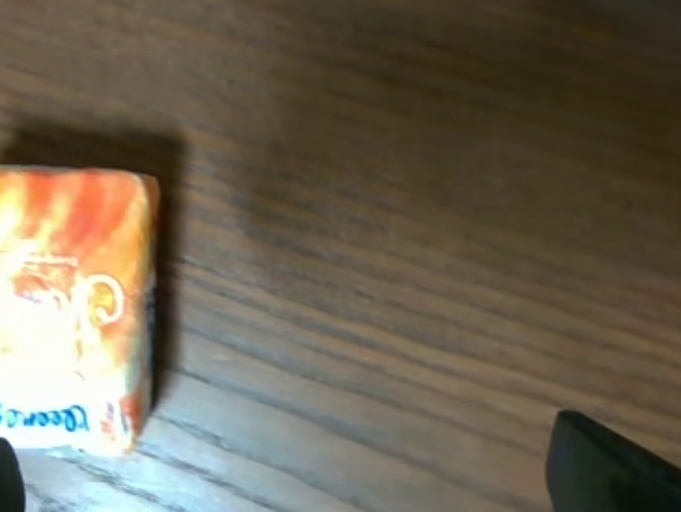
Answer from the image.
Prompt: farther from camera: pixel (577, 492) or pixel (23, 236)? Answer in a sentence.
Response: I'd go with pixel (23, 236).

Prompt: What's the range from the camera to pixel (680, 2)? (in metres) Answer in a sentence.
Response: That's 0.176 m.

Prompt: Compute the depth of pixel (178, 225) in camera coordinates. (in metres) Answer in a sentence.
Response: Pixel (178, 225) sits about 0.171 m away.

